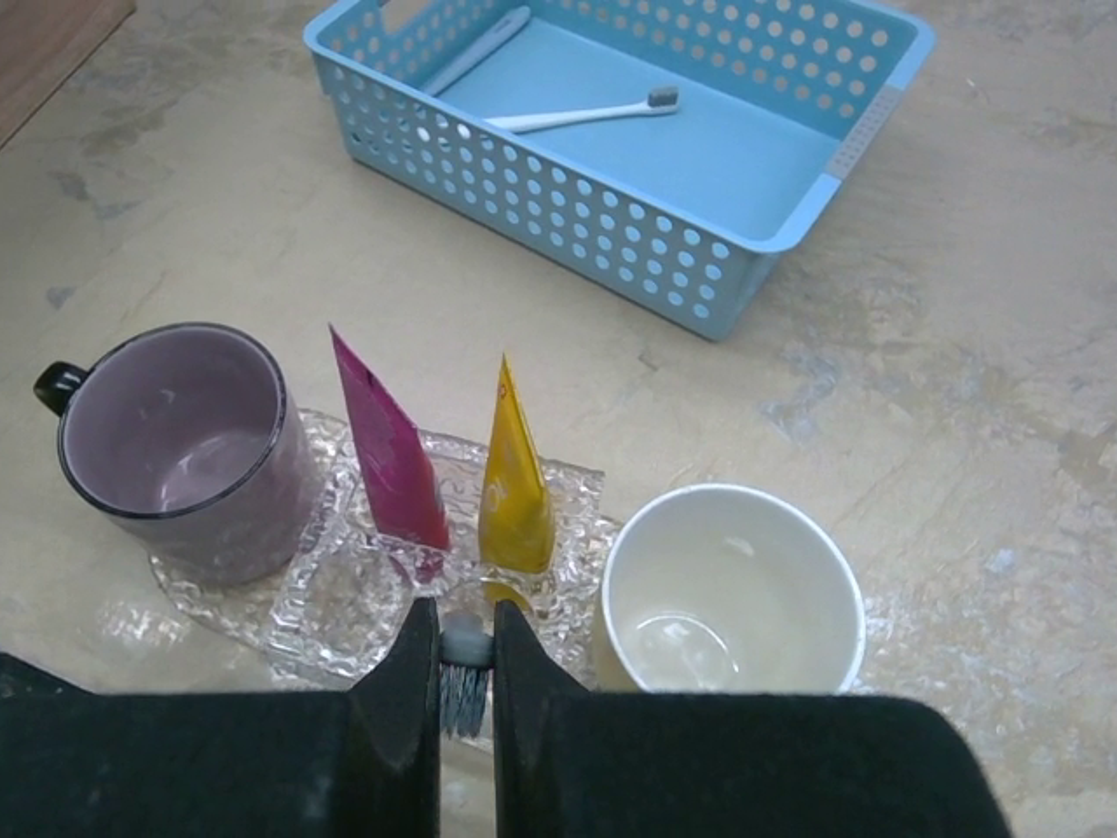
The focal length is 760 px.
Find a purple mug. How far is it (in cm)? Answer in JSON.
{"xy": [184, 446], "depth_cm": 36.6}
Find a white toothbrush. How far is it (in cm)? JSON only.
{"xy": [662, 103], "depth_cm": 49.5}
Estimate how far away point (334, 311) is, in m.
0.430
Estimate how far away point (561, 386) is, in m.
0.401
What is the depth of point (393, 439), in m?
0.229
